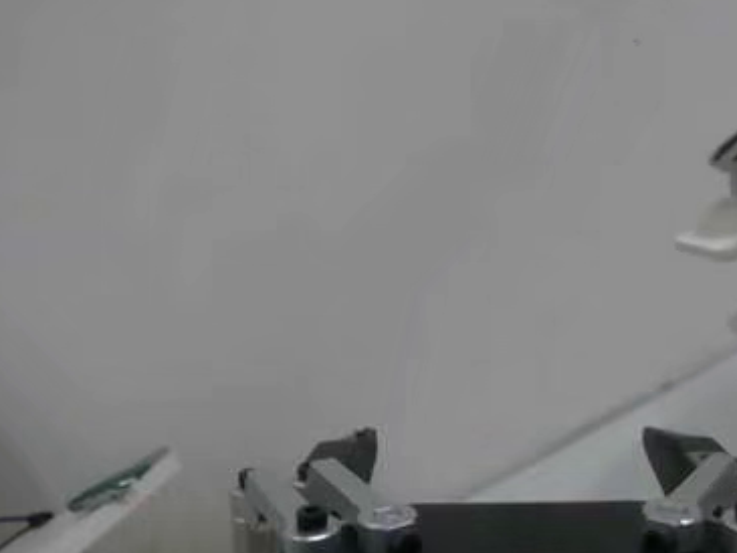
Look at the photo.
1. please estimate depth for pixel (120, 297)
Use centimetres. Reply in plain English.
Along the camera's viewing axis, pixel (120, 297) is 73.8 cm out.
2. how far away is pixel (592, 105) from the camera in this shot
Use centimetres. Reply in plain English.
The distance from the camera to pixel (592, 105) comes out to 62.2 cm.
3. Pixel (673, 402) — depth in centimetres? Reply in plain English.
From the viewpoint of this photo, pixel (673, 402) is 61.0 cm away.
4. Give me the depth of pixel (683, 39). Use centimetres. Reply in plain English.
The range from the camera to pixel (683, 39) is 59.7 cm.
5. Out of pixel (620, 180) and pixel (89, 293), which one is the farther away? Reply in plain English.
Given pixel (620, 180) and pixel (89, 293), the farther one from the lens is pixel (89, 293).
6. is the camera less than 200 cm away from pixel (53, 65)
Yes
